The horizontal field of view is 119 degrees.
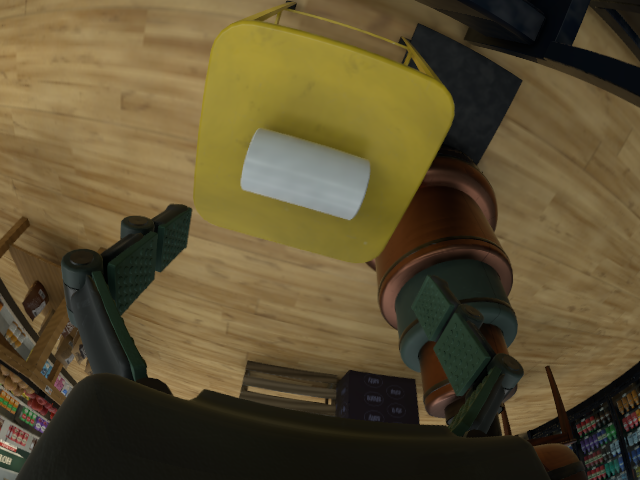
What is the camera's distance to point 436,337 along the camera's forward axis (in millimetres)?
151

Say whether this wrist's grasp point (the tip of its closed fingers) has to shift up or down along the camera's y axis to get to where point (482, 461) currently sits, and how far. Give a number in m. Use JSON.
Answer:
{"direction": "down", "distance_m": 0.028}

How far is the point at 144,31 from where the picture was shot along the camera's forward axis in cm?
74.0

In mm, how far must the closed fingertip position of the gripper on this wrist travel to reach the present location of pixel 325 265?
1186

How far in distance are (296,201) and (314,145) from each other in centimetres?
5.9

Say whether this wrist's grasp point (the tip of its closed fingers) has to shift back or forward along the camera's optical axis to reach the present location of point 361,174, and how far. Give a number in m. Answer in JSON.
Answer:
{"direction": "forward", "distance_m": 0.122}

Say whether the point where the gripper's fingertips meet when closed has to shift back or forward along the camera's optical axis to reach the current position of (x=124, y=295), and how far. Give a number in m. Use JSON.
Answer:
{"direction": "back", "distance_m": 0.071}

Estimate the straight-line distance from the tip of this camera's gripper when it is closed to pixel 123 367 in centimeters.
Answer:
12.0

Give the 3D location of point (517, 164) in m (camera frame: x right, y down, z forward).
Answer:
(0.737, -0.282, 0.964)

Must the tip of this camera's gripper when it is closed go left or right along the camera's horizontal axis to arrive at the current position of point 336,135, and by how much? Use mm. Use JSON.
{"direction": "right", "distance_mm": 24}

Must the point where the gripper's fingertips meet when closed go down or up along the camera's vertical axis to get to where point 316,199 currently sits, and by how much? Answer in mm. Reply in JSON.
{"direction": "up", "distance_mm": 51}

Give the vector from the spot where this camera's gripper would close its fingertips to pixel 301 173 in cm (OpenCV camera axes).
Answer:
(-1.1, -7.4, 11.4)

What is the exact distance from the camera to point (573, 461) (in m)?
0.279

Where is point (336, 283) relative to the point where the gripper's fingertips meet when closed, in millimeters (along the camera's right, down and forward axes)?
(83, 190, 1251)

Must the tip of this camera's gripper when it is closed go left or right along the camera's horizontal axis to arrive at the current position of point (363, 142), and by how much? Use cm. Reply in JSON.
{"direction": "right", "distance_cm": 5.4}

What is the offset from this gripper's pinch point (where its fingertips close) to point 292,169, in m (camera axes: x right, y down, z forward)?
(-0.020, -0.078, 0.113)

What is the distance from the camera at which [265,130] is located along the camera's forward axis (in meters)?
0.292

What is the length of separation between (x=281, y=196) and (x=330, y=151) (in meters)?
0.066

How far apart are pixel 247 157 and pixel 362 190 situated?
0.114 metres

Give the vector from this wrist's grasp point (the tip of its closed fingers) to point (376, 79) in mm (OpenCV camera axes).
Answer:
(63, -174, 108)
